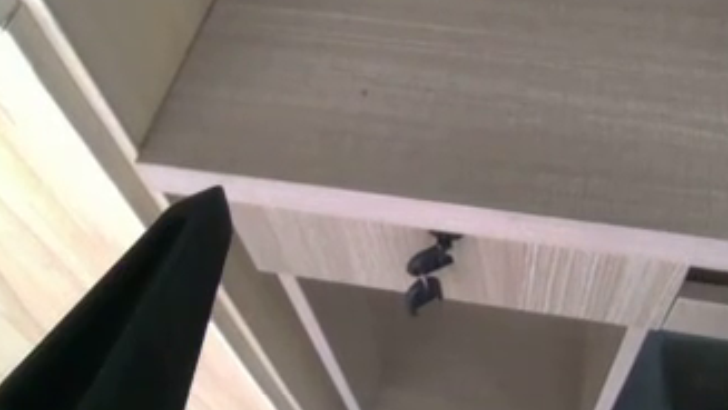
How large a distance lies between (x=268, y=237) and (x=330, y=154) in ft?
0.36

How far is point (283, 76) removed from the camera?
1.503ft

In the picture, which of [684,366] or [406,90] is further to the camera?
[684,366]

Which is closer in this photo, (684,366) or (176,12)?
(176,12)

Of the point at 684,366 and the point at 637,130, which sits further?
the point at 684,366

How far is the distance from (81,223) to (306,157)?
165 millimetres

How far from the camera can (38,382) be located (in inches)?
3.51

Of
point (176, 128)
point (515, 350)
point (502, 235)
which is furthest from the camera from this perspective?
point (515, 350)

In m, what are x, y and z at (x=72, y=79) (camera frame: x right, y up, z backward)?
(-0.146, 0.063, -0.385)

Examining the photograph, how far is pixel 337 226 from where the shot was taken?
0.47m

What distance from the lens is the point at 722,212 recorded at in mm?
369

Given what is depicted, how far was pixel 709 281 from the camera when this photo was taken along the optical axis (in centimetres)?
45.1

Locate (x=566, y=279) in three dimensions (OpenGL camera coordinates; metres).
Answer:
(0.133, -0.049, -0.460)

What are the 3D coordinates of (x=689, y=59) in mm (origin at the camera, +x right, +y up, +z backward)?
(201, 90, -430)

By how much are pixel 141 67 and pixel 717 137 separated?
0.33 meters

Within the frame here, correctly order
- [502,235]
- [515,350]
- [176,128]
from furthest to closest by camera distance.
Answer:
[515,350] → [176,128] → [502,235]

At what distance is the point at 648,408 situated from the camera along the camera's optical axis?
3.308ft

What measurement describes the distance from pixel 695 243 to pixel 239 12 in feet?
1.06

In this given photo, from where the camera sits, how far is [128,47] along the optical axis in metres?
0.41

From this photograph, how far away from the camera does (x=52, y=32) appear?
14.23 inches

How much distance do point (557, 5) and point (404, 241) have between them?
0.605 feet

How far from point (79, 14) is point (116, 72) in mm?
42

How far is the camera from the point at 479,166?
0.40 metres
